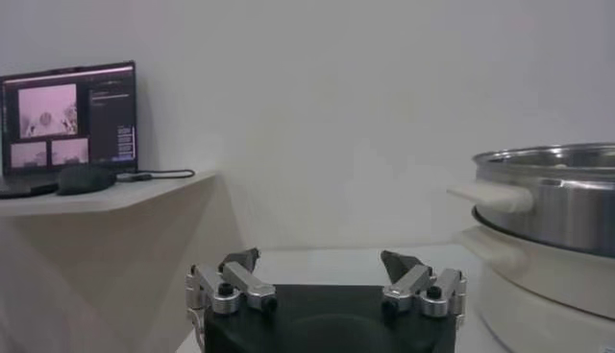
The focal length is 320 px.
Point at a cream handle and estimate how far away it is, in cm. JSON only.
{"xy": [509, 199], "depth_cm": 29.6}
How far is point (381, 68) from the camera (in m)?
0.670
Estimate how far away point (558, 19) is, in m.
0.621
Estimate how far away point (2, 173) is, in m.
0.760
